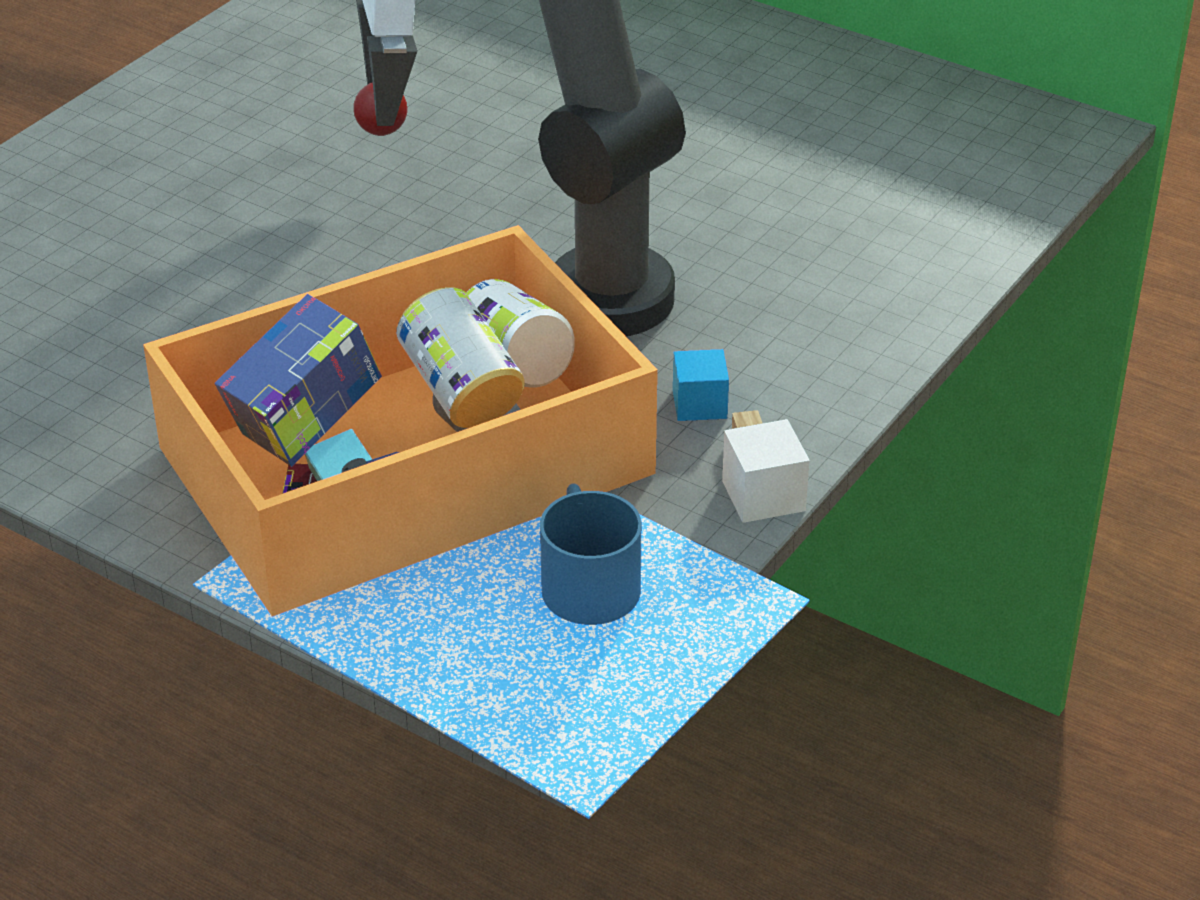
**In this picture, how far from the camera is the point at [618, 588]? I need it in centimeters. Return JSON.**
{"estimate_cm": 194}

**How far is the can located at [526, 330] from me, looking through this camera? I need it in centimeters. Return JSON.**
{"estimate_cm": 207}

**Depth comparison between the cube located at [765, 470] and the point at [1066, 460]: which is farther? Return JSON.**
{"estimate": "point at [1066, 460]"}

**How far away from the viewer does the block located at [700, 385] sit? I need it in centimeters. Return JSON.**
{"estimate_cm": 214}

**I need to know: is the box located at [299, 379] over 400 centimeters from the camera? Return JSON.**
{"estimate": false}

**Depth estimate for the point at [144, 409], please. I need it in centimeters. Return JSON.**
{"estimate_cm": 219}

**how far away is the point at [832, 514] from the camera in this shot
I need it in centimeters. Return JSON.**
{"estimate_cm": 320}

